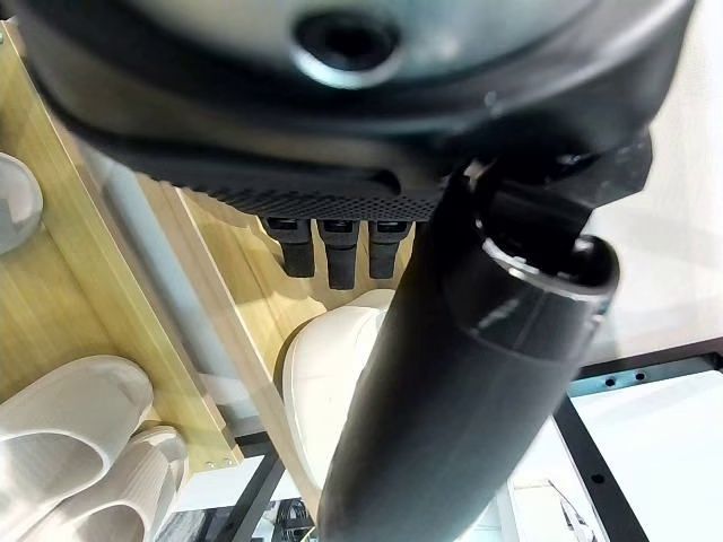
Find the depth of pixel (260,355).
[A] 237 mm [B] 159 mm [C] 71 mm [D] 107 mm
[B] 159 mm
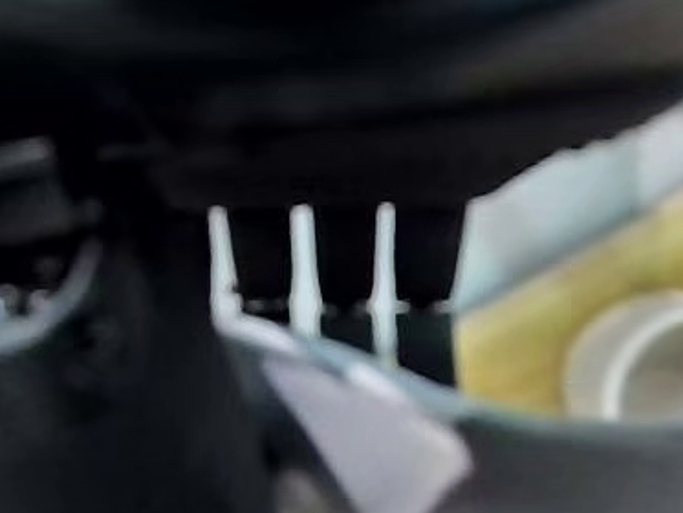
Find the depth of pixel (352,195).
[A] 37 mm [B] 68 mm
[B] 68 mm
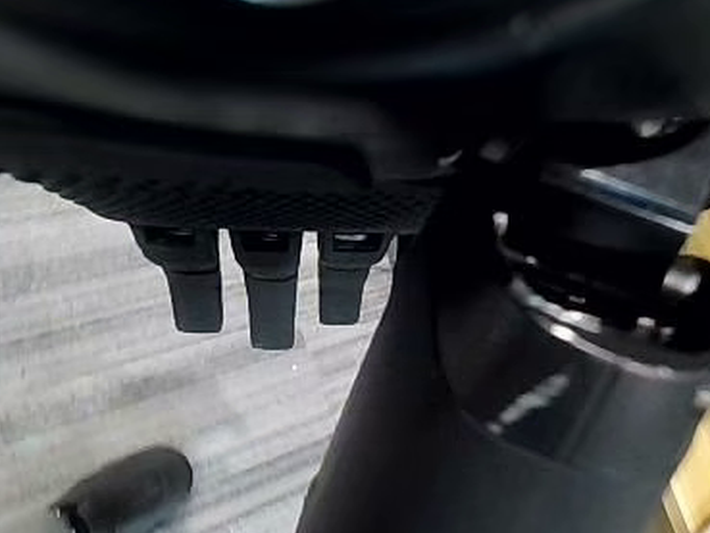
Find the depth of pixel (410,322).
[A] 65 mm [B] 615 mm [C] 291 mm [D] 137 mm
[A] 65 mm
